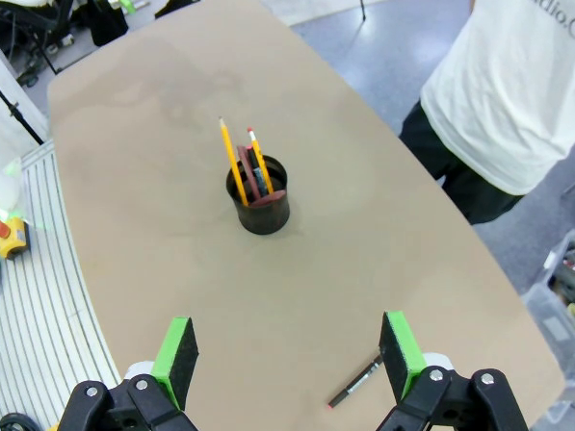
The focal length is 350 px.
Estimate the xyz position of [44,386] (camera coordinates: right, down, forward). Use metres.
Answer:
(-0.517, 0.361, 0.551)

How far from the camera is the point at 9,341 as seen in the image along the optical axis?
23.26 inches

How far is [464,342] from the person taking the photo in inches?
17.75

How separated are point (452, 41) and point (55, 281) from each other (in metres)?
2.633

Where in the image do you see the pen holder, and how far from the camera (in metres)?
(260,204), 0.464 metres

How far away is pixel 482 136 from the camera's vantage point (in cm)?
61.8

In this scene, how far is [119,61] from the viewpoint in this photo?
0.741 metres

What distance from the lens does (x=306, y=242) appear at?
0.528 metres

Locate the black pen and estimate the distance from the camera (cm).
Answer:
(355,381), 43.2 cm

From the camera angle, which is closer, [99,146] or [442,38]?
[99,146]

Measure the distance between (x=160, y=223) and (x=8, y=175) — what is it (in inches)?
22.42

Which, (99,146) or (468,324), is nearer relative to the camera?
(468,324)

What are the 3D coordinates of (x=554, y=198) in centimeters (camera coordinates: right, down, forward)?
(149.9, -10.5, 155.9)

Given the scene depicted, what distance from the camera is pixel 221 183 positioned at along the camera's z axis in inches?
22.78

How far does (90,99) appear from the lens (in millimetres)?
691

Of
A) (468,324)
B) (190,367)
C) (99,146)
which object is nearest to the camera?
(190,367)

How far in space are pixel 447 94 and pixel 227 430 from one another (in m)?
0.736

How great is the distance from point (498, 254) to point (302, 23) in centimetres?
192.6

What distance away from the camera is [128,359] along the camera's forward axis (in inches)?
18.09
